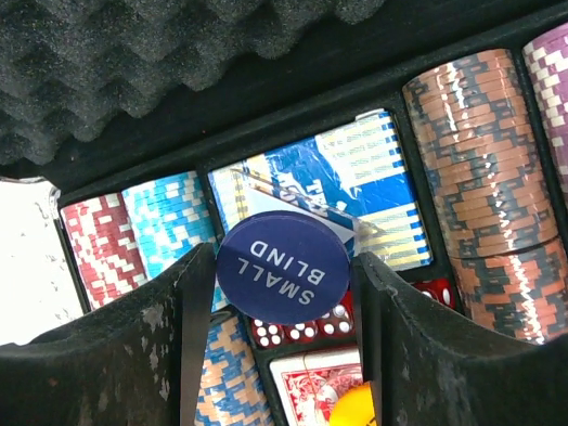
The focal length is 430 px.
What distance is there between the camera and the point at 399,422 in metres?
0.079

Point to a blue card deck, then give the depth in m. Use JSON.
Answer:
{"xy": [379, 186], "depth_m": 0.172}

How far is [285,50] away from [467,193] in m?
0.087

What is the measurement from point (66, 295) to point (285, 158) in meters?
0.206

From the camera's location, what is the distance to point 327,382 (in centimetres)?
19.9

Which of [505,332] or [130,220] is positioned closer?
[505,332]

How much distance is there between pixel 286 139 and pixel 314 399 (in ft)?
0.405

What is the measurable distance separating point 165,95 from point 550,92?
151mm

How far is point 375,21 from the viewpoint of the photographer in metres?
0.151

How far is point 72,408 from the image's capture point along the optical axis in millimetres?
57

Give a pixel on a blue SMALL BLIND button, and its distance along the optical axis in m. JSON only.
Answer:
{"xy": [284, 269], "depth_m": 0.146}

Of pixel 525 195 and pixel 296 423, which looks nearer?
pixel 525 195

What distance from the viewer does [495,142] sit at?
138 mm

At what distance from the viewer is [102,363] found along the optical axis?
0.209 ft

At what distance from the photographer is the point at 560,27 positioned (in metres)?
0.126

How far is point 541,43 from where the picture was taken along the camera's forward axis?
0.428 feet

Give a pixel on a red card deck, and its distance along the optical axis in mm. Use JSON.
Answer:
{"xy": [309, 387], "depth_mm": 204}

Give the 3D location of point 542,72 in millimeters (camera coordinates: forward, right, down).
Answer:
(133, 85, -46)

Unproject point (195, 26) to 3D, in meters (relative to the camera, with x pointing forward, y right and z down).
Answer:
(0.148, -0.031, -0.065)

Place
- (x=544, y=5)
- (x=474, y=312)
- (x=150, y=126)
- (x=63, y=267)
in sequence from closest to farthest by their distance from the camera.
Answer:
(x=544, y=5) → (x=474, y=312) → (x=150, y=126) → (x=63, y=267)
